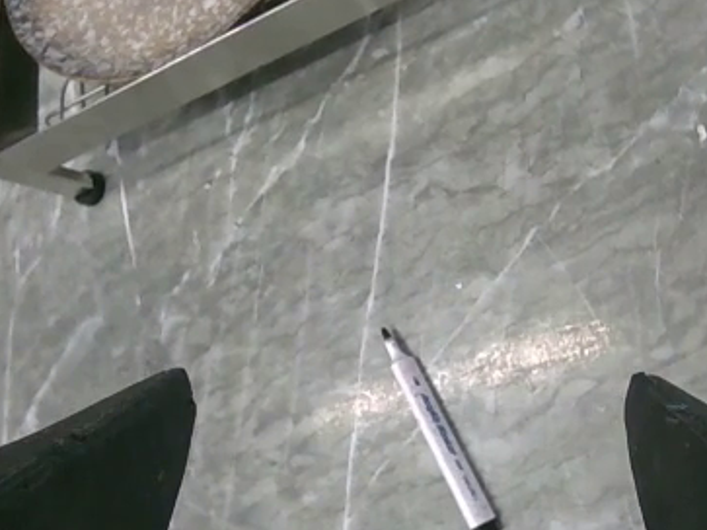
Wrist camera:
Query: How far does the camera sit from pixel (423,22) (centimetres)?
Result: 40.1cm
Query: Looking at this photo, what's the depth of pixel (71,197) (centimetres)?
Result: 53.5cm
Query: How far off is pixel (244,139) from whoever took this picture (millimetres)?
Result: 457mm
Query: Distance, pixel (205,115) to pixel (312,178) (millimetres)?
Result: 94mm
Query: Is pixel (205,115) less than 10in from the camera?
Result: Nope
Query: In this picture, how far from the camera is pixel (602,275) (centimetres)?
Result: 33.0cm
